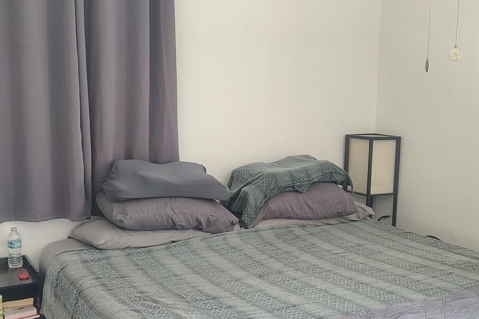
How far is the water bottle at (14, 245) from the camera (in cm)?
326.1
